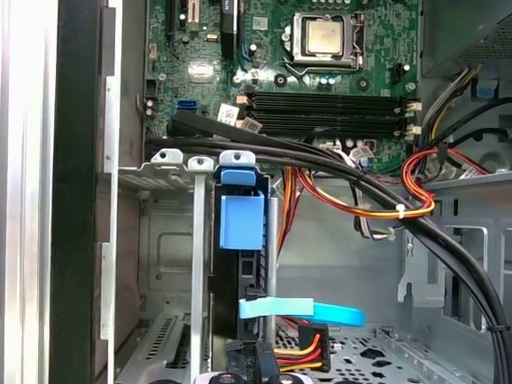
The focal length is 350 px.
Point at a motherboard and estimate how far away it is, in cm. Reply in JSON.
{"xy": [300, 66], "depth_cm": 31.3}
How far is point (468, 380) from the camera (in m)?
0.24
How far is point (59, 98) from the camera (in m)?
0.15
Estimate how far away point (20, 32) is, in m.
0.32
